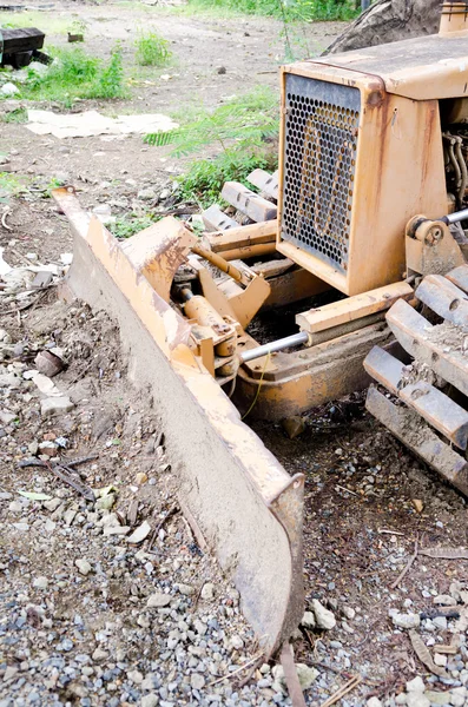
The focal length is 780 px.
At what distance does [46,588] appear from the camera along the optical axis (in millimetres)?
2705

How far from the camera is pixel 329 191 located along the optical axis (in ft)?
11.3

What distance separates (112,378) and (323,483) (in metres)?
1.11

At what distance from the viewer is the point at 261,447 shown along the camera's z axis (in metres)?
2.49

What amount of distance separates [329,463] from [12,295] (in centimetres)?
255

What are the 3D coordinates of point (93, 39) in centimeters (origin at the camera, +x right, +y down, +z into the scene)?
(-250, -560, 1390)

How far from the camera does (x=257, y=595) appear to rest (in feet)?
8.35

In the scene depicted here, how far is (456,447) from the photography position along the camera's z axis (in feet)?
10.0

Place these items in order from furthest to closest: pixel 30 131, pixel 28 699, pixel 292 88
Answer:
pixel 30 131, pixel 292 88, pixel 28 699

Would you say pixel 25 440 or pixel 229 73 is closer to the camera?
pixel 25 440

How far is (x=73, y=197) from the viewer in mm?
4199

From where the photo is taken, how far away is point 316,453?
3650 millimetres

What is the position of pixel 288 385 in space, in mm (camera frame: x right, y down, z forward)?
(232, 139, 3336)

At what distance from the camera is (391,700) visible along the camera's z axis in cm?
243

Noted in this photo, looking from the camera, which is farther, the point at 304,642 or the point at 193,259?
the point at 193,259

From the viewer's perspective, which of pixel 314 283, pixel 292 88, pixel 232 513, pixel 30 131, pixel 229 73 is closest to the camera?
pixel 232 513

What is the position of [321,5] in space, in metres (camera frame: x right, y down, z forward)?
(1.77, -7.06, 15.80)

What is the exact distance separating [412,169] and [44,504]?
208 cm

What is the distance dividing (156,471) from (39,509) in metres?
0.49

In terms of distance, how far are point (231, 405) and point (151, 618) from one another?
2.52ft

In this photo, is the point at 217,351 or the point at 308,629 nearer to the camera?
the point at 308,629

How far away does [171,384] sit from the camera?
316 cm

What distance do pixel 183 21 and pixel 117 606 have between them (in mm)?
15656
